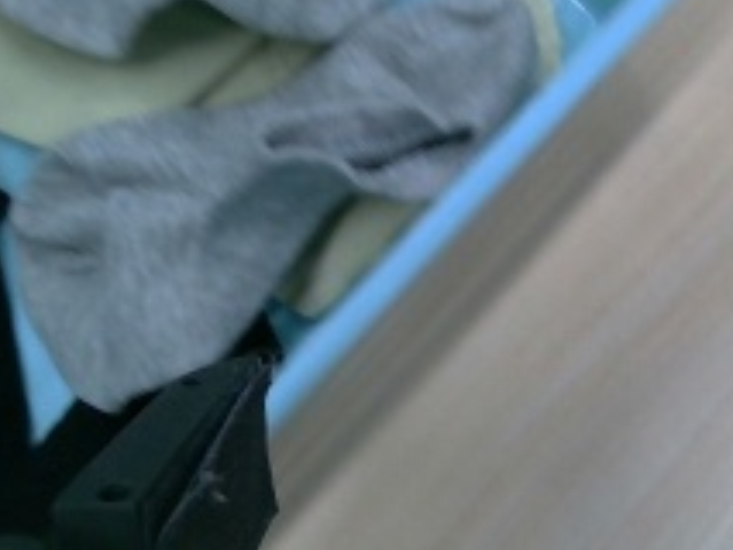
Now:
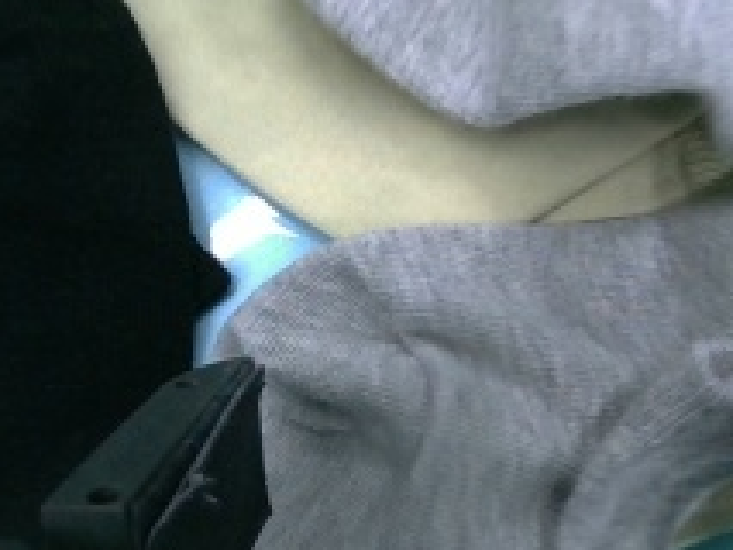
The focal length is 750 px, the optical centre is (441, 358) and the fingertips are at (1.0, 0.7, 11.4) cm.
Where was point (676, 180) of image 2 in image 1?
[279, 66]
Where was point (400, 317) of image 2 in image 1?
[93, 177]
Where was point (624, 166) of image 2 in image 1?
[239, 64]
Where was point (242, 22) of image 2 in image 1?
out of view
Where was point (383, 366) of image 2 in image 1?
[97, 210]
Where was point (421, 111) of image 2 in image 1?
[93, 62]
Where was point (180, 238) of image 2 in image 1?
out of view
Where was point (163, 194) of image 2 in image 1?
out of view
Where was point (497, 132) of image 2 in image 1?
[133, 60]
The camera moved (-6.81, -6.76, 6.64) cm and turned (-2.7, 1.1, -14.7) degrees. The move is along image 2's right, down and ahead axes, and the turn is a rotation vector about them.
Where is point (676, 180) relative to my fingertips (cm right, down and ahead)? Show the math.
Same point in image 1: (279, 66)
Lens distortion: small
Corrected for the turn = (279, 66) rotated by (2.7, -1.1, 14.7) degrees = (347, -11)
Shift in x = 347 − 676 = -329 px
Pixels from centre = 347 − 441 = -94 px
Depth = (focal length × move right − pixels from centre × move ahead) / shift = (750 × (-6.81) − (-94) × 6.64) / (-329) = (-5107.5 − (-624.16)) / (-329) = -4483.34 / (-329) = 13.6 cm
Right of the camera = (x − centre x) × depth / focal length = (676 − 441) × 13.6 / 750 = 4.3 cm
Down from the camera = (y − centre y) × depth / focal length = (180 − 358) × 13.6 / 750 = -3.2 cm
Offset = (right, down, depth) − fingertips = (4.3, -3.2, 13.6) − (1.0, 0.7, 11.4) = (3.3, -3.9, 2.2) cm
Would the fingertips close on that exact spot? no
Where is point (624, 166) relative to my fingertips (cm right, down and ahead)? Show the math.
Same point in image 1: (239, 64)
Lens distortion: small
Corrected for the turn = (239, 64) rotated by (2.7, -1.1, 14.7) degrees = (307, -24)
Shift in x = 307 − 624 = -317 px
Pixels from centre = 307 − 441 = -134 px
Depth = (focal length × move right − pixels from centre × move ahead) / shift = (750 × (-6.81) − (-134) × 6.64) / (-317) = (-5107.5 − (-889.76)) / (-317) = -4217.74 / (-317) = 13.3 cm
Right of the camera = (x − centre x) × depth / focal length = (624 − 441) × 13.3 / 750 = 3.2 cm
Down from the camera = (y − centre y) × depth / focal length = (166 − 358) × 13.3 / 750 = -3.4 cm
Offset = (right, down, depth) − fingertips = (3.2, -3.4, 13.3) − (1.0, 0.7, 11.4) = (2.2, -4.1, 1.9) cm
Would the fingertips close on that exact spot? no
